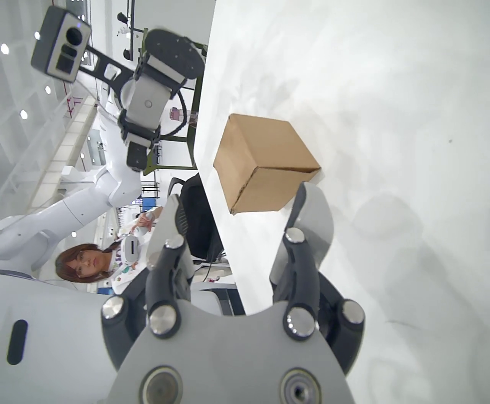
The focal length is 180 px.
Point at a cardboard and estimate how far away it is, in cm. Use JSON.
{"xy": [262, 162], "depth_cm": 16.5}
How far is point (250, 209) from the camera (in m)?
0.229
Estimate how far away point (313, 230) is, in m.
0.086
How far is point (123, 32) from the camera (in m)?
4.109
